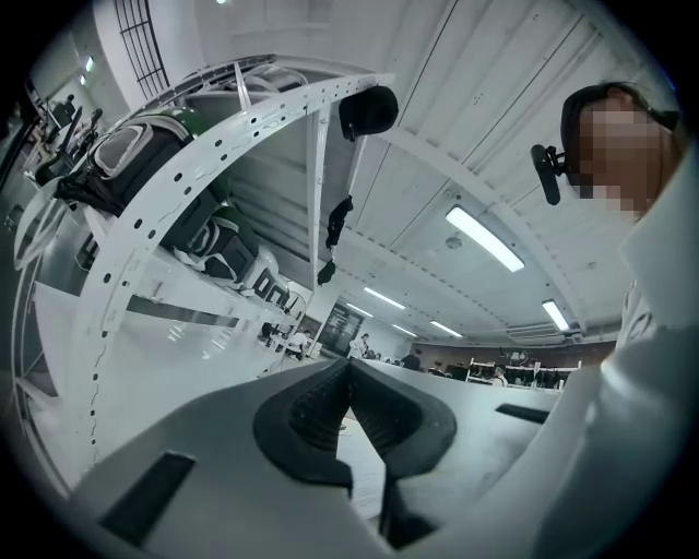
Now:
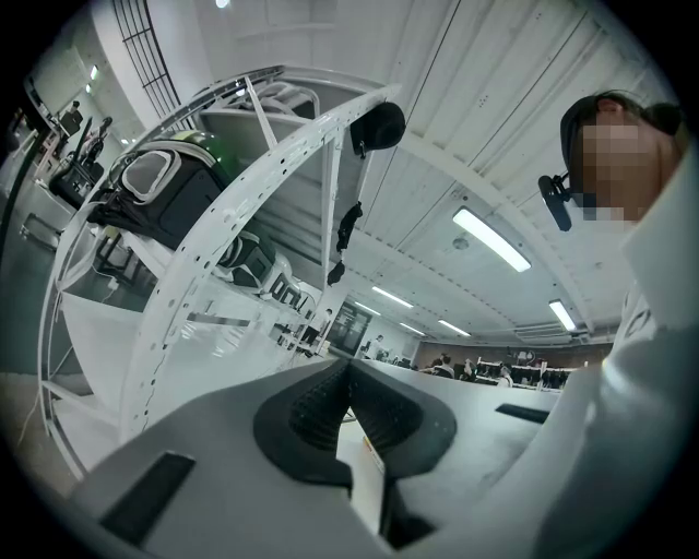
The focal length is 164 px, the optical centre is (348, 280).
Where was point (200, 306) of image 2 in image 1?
[146, 287]
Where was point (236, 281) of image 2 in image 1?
[210, 271]
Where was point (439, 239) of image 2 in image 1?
[432, 239]
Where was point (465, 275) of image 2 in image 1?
[458, 276]
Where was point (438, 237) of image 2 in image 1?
[431, 236]
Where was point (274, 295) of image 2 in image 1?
[258, 292]
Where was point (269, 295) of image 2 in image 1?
[251, 291]
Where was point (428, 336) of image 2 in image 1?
[420, 338]
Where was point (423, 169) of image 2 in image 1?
[416, 167]
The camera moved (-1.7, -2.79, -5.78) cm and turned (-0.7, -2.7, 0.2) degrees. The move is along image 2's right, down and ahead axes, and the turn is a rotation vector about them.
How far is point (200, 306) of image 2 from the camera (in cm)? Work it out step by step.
In image 1: (146, 287)
Lens distortion: too large to triangulate
Depth by eye ≈ 18.4 cm
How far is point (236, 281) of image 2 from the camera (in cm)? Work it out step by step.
In image 1: (210, 271)
Lens distortion: too large to triangulate
Depth by eye ≈ 45.1 cm
